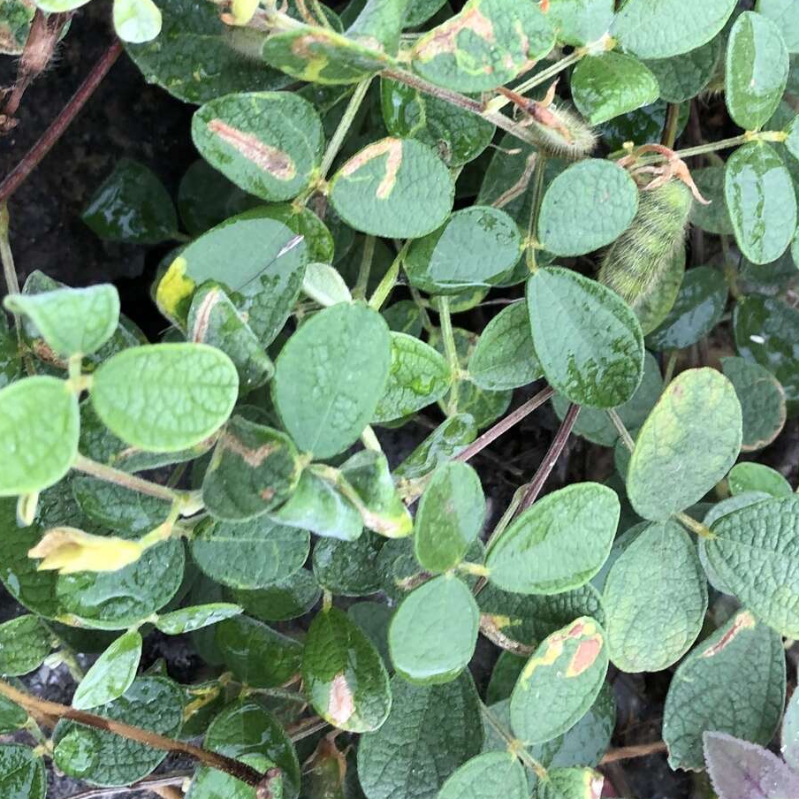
Camera-to-hairy seed pod seen at (650, 253) range (m)?
Answer: 0.218m
Checking: how far is the yellow flower seen at (82, 551) from my camera right now (m)?
Answer: 0.179m
I need the actual distance from the plant stem seen at (3, 184) to the yellow flower seen at (82, 551), not the on-screen one. (Unit: m)
Answer: 0.058m
How far away does the plant stem seen at (3, 184) sit from the point where this was shot (m)?
Answer: 0.221m
camera to the surface at (688, 452) distance pls
(Unit: m)
Answer: 0.205m
How far is the surface at (556, 326) from where the picture was taken (m)?
Answer: 0.207m
What's the depth of the surface at (422, 720) in this frame (m)?
Answer: 0.212m
Quick check: how far is the hairy seed pod seen at (650, 253) from the surface at (556, 326) (m)?
Answer: 0.018m
